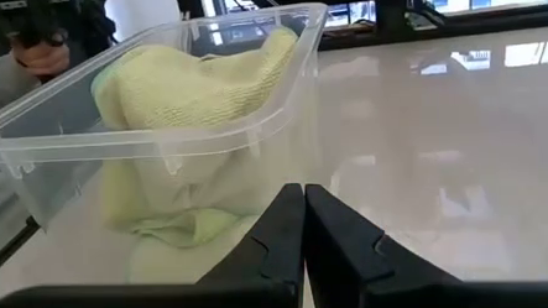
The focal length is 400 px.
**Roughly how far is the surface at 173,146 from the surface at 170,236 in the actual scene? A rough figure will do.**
approx 13 centimeters

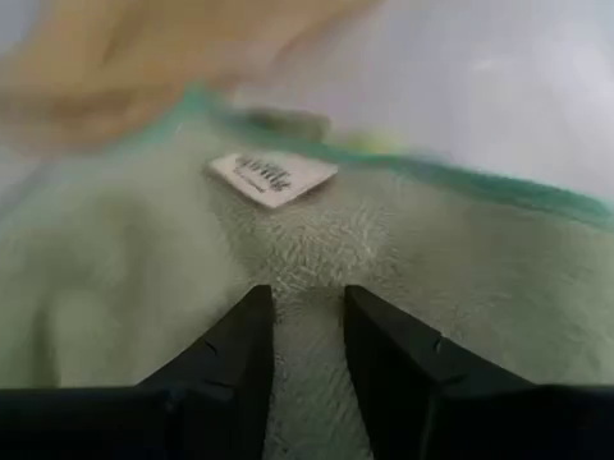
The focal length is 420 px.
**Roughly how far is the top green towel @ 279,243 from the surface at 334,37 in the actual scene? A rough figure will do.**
approx 23 centimeters

